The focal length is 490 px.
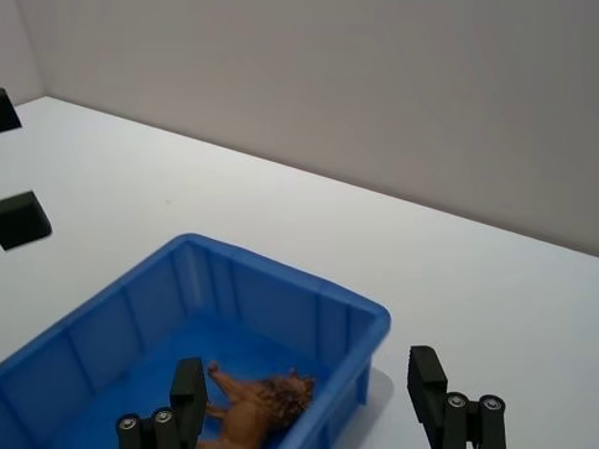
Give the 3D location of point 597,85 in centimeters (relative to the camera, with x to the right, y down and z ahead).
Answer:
(23.7, -11.0, 39.2)

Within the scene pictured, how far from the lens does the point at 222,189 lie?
57.2 centimetres

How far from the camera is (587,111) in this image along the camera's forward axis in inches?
15.94

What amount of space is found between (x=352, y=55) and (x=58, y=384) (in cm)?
39.6

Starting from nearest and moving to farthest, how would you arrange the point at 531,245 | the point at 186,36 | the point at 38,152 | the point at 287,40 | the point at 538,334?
the point at 538,334, the point at 531,245, the point at 287,40, the point at 186,36, the point at 38,152

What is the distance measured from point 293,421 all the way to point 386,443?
6.1cm

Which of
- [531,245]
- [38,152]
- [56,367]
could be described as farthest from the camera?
[38,152]

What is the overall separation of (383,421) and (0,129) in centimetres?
27.7

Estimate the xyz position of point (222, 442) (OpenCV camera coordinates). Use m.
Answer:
(-0.044, 0.125, 0.273)

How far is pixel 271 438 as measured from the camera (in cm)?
30.2

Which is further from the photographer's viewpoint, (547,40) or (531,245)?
(531,245)

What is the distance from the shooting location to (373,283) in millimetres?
429

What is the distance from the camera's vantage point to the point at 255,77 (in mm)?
584

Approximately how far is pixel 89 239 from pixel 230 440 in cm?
30.6

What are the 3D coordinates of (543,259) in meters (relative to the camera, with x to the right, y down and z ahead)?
(0.225, 0.032, 0.449)

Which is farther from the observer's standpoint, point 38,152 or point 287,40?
point 38,152

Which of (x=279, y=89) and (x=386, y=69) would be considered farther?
(x=279, y=89)

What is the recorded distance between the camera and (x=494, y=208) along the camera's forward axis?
493mm

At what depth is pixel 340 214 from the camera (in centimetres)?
52.1

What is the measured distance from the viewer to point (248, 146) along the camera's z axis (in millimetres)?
647

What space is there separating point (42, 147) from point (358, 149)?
1.473 ft

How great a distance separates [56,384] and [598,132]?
45.2cm

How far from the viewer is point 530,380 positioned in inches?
13.37
